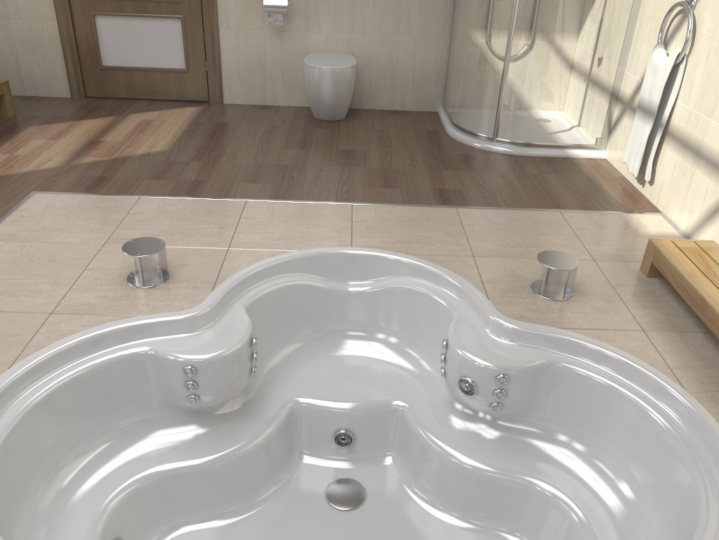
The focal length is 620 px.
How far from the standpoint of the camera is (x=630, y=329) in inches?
83.8

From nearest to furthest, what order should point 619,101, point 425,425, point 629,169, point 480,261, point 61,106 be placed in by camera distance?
1. point 425,425
2. point 480,261
3. point 629,169
4. point 619,101
5. point 61,106

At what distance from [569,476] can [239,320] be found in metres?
1.23

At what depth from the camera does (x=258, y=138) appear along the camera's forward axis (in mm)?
3778

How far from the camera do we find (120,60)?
4.31 metres

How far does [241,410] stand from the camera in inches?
88.4

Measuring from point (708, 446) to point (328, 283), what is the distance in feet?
4.69

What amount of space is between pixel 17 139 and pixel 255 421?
2.45 metres

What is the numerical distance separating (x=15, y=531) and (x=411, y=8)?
368cm

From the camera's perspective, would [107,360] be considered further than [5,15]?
No

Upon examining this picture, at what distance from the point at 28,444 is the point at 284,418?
0.84 m

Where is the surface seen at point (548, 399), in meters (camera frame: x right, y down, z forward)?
(0.64, 0.44, 2.11)

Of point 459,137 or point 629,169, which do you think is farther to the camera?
point 459,137

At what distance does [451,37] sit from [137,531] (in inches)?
137

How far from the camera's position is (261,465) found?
7.21 ft

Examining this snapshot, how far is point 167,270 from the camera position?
2.32m

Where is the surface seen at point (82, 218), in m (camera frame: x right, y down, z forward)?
(-1.21, -0.22, 2.71)

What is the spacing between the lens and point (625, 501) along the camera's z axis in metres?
1.94

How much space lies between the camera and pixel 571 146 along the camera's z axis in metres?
3.69

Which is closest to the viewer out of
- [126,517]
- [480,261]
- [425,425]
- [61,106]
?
[126,517]

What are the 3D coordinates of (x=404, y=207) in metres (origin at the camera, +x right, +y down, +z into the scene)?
(0.21, -0.30, 2.96)

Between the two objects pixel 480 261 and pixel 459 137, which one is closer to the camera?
pixel 480 261

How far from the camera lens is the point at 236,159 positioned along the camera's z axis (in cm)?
344
